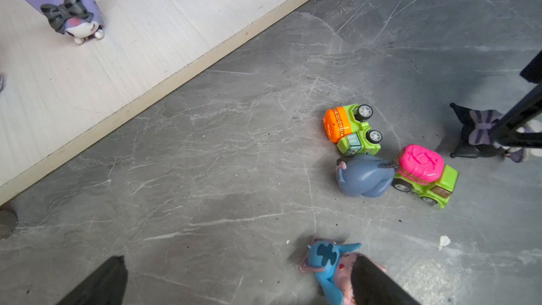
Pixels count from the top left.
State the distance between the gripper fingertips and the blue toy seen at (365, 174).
About 13.7 centimeters.
